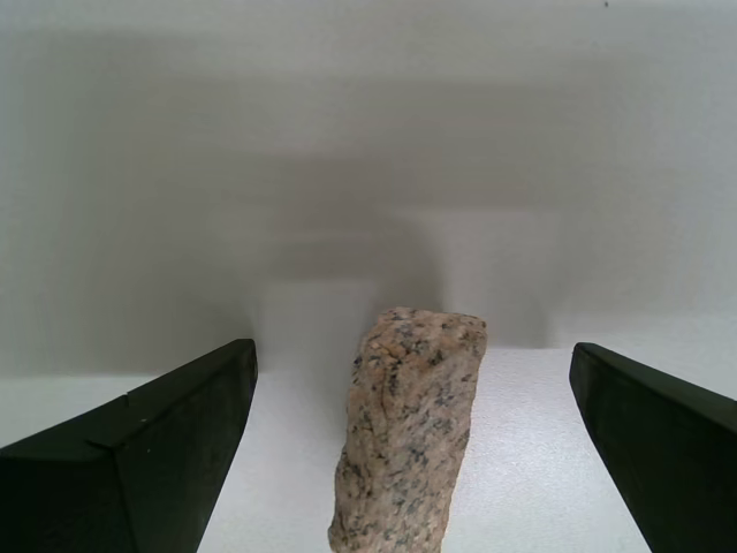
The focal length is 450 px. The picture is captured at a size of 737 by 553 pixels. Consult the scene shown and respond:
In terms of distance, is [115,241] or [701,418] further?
[115,241]

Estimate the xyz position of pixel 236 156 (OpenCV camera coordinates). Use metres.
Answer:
(-0.032, -0.029, 0.104)

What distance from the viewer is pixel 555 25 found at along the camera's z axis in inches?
4.24

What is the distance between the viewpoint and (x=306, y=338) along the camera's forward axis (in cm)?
11.2

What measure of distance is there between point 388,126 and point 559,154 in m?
0.044

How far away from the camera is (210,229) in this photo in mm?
106

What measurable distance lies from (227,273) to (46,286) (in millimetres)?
42

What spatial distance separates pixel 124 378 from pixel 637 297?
13.4 cm

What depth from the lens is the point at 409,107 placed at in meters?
0.107

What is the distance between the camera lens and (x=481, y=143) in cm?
11.0

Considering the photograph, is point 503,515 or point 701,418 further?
point 503,515

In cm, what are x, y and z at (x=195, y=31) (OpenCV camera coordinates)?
(-4.0, -5.6, 10.0)

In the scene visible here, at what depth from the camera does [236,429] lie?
95mm

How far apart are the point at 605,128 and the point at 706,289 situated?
0.053 meters

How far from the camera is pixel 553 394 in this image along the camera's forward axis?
12.1 cm

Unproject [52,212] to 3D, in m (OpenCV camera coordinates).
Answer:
(-0.075, -0.015, 0.103)

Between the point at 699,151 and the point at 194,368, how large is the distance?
0.443 ft

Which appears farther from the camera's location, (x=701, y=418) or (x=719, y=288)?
(x=719, y=288)

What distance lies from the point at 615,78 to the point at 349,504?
11.7 centimetres

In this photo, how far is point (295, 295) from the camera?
11.0cm

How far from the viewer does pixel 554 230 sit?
0.115m
